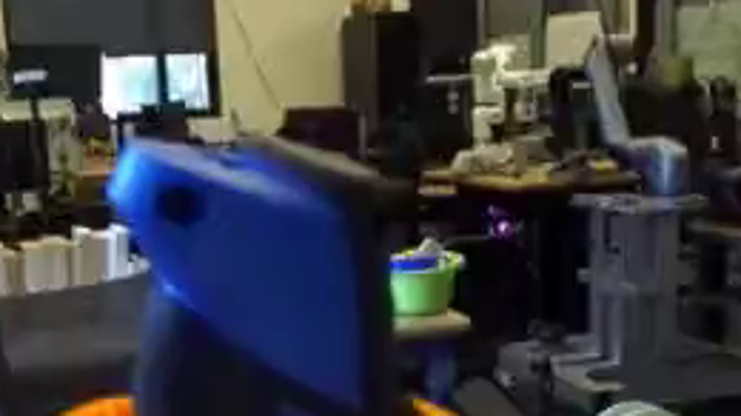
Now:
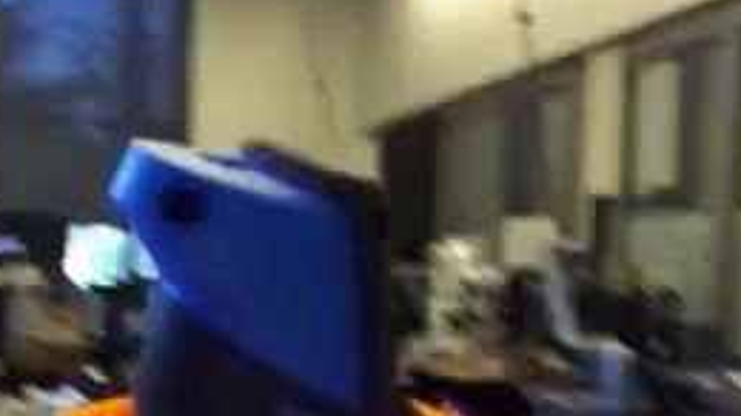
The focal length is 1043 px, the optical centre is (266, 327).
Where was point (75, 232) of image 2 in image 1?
[104, 61]
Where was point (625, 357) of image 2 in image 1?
[679, 155]
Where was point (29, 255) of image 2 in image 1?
[58, 85]
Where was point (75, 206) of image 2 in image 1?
[99, 35]
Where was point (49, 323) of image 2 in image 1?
[85, 157]
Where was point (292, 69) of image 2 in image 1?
out of view
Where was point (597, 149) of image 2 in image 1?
out of view
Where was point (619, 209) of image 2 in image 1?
out of view
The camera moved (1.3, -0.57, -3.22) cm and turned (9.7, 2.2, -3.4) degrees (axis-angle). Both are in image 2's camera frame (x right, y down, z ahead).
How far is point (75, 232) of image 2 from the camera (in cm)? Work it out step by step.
Match in image 1: (104, 61)
Lens distortion: small
Corrected for the turn = (104, 61) rotated by (-9.7, -2.2, 3.4) degrees = (79, 232)
Shift in x = 79 - 75 = 4 px, too small to triangulate
Depth ~ 563.0 cm
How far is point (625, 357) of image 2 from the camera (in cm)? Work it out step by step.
Match in image 1: (679, 155)
Lens distortion: small
Corrected for the turn = (679, 155) rotated by (-9.7, -2.2, 3.4) degrees = (633, 357)
Shift in x = 633 - 625 = 8 px, too small to triangulate
Depth ~ 360.4 cm
